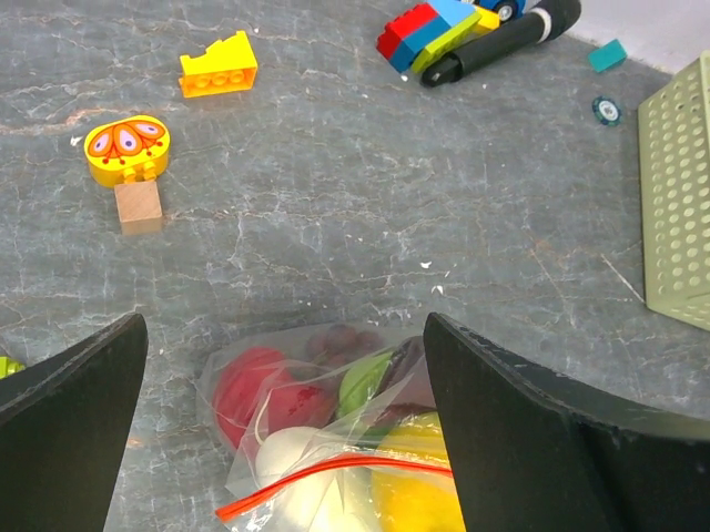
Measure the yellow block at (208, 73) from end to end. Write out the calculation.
Real span ≈ 6.8 cm
Opposite edges: (180, 85), (254, 56)
Span in the image = √((254 − 180)² + (85 − 56)²) = 79 px
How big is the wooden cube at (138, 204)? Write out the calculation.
Real span ≈ 3.8 cm
Opposite edges: (135, 183), (143, 233)
Span in the image = √((143 − 135)² + (233 − 183)²) = 51 px
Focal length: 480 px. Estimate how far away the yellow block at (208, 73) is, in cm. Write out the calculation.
Distance = focal length × real span / span in the image = 480 × 6.8 / 79 = 41.3 cm
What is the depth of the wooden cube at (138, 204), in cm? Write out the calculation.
Distance = focal length × real span / span in the image = 480 × 3.8 / 51 = 35.8 cm
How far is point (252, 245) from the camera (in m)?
0.40
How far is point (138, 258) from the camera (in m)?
0.37
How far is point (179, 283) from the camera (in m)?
0.37
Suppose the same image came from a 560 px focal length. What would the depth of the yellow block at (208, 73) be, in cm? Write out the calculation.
Distance = focal length × real span / span in the image = 560 × 6.8 / 79 = 48.2 cm
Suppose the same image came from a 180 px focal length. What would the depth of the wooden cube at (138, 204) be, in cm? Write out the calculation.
Distance = focal length × real span / span in the image = 180 × 3.8 / 51 = 13.4 cm
